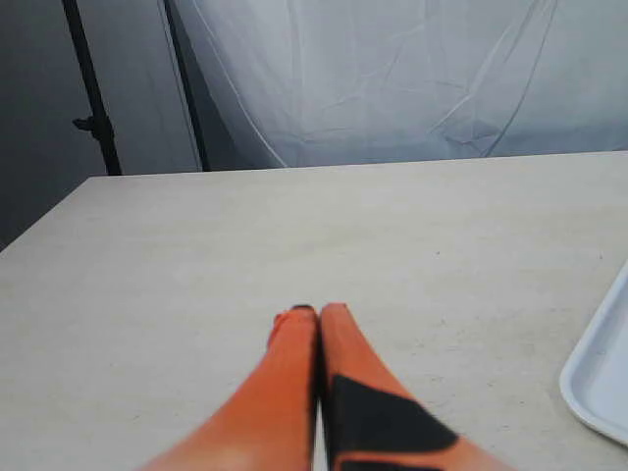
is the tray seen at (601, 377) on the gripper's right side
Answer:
Yes
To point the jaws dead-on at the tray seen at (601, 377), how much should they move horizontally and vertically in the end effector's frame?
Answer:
Right: 20.4 cm, down: 15.9 cm
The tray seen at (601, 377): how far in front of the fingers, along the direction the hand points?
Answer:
Around 18.4 cm
